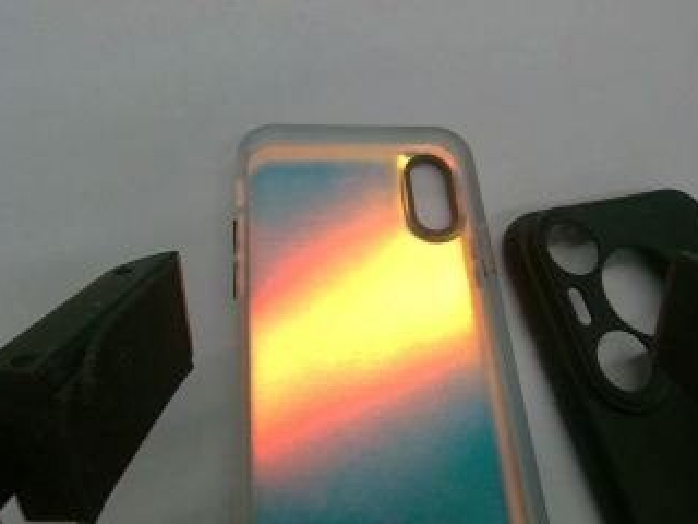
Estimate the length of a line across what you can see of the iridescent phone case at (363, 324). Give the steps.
Actual span ≈ 7.5 cm
Edge pixels: (248, 327), (505, 322)
Span in pixels = √((505 − 248)² + (327 − 322)²) = 257 px
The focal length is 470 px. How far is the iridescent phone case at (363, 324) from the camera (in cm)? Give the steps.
Depth = focal length × actual span / span in pixels = 470 × 7.5 / 257 = 13.7 cm
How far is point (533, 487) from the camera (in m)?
0.126
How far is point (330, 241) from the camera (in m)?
0.145
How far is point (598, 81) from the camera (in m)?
0.194
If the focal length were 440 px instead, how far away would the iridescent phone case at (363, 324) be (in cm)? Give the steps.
Depth = focal length × actual span / span in pixels = 440 × 7.5 / 257 = 12.8 cm
